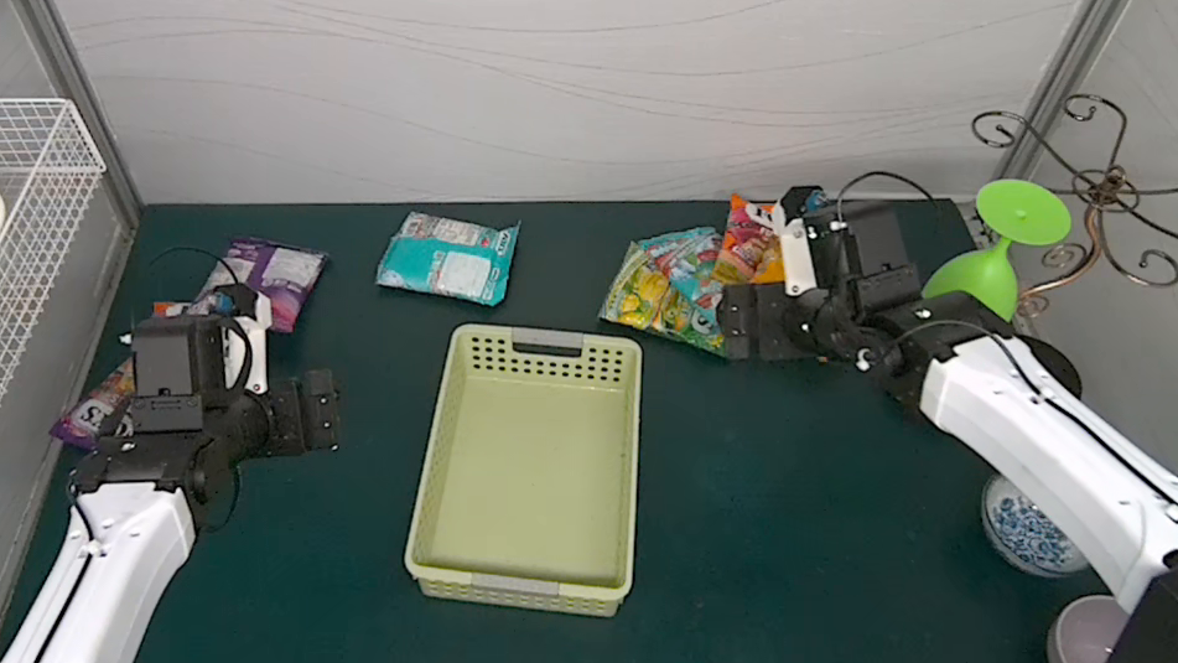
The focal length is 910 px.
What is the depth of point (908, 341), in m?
0.60
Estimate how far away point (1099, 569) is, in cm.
49.7
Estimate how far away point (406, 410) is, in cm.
93.7
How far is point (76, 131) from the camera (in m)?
0.79
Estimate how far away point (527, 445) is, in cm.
103.2
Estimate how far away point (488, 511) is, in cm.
95.2
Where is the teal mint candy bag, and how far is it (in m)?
(471, 262), 1.156 m
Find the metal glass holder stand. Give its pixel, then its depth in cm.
(1114, 196), 81.7 cm
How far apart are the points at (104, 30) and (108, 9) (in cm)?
3.3
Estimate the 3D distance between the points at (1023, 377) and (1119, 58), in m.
0.69
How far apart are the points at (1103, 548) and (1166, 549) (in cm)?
3.6
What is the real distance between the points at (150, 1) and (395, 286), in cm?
43.0
